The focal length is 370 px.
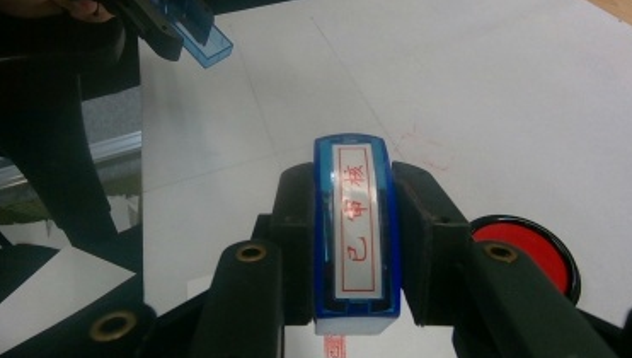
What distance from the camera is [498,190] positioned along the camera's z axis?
0.261m

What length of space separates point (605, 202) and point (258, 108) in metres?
0.277

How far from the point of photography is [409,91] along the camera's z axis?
0.336 m

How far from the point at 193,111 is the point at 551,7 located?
40.3 centimetres

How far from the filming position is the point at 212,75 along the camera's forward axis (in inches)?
14.72

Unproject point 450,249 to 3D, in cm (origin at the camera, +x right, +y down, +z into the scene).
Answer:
(2.7, 1.4, 7.4)

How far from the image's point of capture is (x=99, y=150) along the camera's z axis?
130.7 centimetres

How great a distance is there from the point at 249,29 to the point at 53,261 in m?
0.300

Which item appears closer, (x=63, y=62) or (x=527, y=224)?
(x=527, y=224)

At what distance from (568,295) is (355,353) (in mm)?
120

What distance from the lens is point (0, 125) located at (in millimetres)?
336

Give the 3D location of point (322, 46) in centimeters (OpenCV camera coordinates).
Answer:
(0.7, -14.0, 39.1)

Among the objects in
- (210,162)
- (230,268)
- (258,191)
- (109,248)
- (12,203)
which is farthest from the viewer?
(12,203)

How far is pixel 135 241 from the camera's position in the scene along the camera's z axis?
34.3 cm

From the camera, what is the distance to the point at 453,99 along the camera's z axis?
324mm

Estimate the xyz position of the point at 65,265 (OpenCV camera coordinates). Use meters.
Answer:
(-0.188, 0.065, 0.278)

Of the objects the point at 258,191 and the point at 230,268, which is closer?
the point at 230,268

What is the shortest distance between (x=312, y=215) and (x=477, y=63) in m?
0.336

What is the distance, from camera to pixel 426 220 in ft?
0.244

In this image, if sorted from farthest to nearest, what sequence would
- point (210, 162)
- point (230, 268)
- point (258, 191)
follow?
point (210, 162)
point (258, 191)
point (230, 268)

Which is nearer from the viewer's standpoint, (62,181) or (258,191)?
(258,191)

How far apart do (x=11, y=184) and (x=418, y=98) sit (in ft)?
4.835

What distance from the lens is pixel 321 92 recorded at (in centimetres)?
34.3
